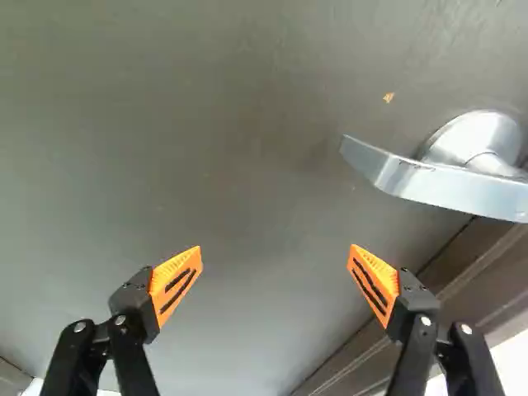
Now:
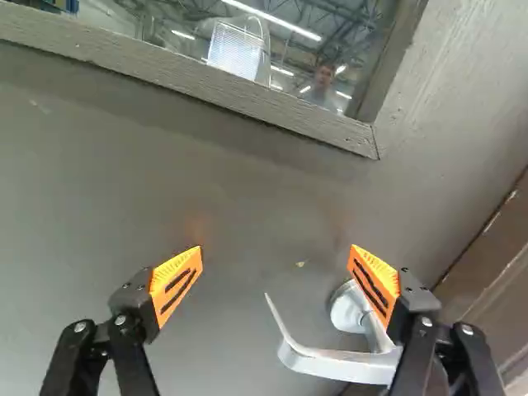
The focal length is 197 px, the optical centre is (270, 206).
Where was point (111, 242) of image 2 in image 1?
[155, 74]
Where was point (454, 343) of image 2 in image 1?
on the gripper
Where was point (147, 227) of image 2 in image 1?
[195, 44]
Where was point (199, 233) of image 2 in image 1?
[260, 49]
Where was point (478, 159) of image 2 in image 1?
out of view
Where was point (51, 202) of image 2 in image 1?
[80, 19]
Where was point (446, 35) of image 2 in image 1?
out of view
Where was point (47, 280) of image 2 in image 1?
[90, 146]
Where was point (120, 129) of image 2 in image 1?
out of view
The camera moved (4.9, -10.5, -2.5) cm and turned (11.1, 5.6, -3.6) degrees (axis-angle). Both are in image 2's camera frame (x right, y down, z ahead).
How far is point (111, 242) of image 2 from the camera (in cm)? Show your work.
Same point in image 1: (155, 74)
Lens distortion: small
Without the rotation = (155, 74) rotated by (-11.1, -5.6, 3.6) degrees = (149, 111)
Shift in y = 111 − 242 = -131 px
Pixels from centre = 111 − 206 = -95 px
Depth = (focal length × move down − pixels from centre × move ahead) / shift = (197 × (-10.5) − (-95) × (-2.5)) / (-131) = (-2068.5 − 237.5) / (-131) = -2306 / (-131) = 17.6 cm
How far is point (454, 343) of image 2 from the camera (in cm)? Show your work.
Same point in image 1: it moves with the camera, so can't triangulate
Estimated depth ≈ 9.8 cm
